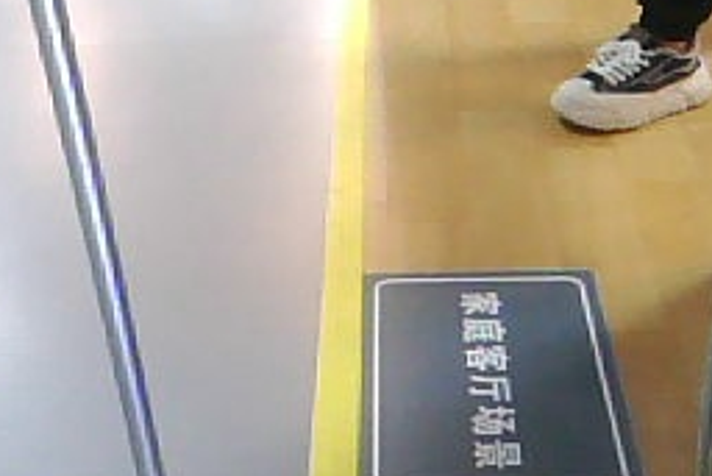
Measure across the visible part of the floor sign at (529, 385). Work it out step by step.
Physical size ≈ 29.9 cm
Edge pixels: (366, 389), (619, 384)
Size in the image = √((619 − 366)² + (389 − 384)²) = 253 px
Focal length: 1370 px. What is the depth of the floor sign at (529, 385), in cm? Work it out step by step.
Depth = focal length × physical size / size in the image = 1370 × 29.9 / 253 = 161.9 cm
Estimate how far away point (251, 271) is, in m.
1.868
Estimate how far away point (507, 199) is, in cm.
201.4
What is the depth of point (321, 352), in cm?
170.4
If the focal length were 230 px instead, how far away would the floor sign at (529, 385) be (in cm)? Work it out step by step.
Depth = focal length × physical size / size in the image = 230 × 29.9 / 253 = 27.2 cm
